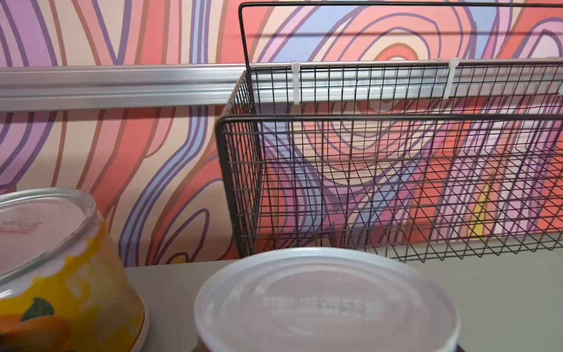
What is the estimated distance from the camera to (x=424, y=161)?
339 mm

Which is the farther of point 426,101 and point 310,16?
point 426,101

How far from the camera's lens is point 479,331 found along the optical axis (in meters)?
0.13

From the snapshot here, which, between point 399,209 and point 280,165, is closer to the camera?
point 280,165

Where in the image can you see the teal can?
(325, 329)

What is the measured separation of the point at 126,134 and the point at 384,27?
0.29 meters

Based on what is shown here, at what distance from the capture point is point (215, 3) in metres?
0.28

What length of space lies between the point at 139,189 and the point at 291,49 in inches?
9.00

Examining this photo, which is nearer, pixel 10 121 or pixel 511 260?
pixel 511 260

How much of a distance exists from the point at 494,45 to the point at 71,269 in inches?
15.62

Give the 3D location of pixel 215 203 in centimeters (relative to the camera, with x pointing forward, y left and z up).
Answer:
(36.2, 7.8, -3.3)

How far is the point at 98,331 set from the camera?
130mm

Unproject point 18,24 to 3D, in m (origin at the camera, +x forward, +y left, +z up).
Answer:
(0.289, 0.222, 0.121)

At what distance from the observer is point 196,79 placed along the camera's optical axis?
0.26 metres

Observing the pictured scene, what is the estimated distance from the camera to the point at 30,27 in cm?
28.9

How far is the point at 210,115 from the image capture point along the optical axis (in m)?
0.32

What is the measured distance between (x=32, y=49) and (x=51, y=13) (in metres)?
0.04

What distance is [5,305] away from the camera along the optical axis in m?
0.10
